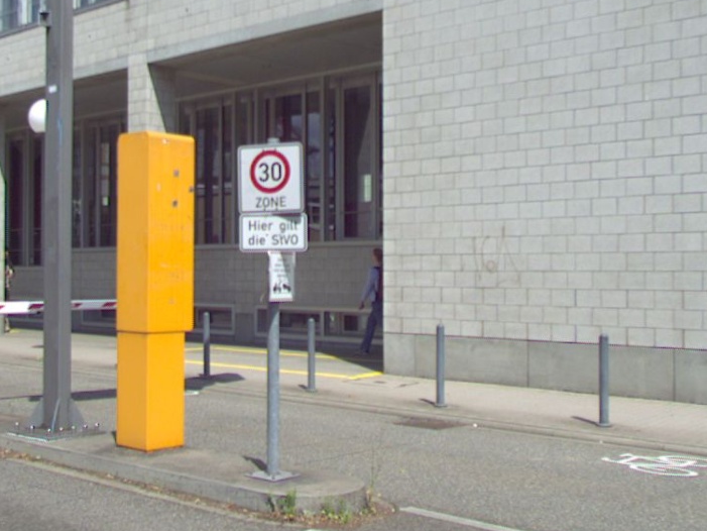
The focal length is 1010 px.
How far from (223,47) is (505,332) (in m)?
6.85

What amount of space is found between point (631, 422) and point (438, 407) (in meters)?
1.85

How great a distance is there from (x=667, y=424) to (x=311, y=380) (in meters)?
4.11

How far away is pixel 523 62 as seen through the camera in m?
12.2

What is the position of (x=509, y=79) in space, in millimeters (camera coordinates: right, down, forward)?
(1828, -2168, 12331)

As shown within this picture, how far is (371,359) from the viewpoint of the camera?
47.4 feet

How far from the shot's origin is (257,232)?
6.24 meters

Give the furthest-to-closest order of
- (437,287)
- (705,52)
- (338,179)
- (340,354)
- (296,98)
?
(296,98)
(338,179)
(340,354)
(437,287)
(705,52)

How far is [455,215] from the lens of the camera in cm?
1279

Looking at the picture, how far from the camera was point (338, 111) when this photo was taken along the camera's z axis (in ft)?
58.5

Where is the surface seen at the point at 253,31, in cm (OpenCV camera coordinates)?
(-153, -341, 1500)

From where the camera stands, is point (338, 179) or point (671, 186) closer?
point (671, 186)

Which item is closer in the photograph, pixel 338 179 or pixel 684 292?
pixel 684 292

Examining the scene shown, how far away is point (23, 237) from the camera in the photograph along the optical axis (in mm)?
24045

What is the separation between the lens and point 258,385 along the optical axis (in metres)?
11.7

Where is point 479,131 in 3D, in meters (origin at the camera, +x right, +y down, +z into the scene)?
(1.50, -1.59, 12.61)

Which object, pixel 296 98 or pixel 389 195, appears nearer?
pixel 296 98

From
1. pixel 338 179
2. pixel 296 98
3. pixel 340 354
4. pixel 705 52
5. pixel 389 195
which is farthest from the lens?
pixel 389 195

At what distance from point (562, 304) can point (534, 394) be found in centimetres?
129

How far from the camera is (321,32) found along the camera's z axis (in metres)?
15.2

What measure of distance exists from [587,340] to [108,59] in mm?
9748

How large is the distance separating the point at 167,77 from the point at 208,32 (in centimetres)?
163

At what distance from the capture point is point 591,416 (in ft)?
31.8
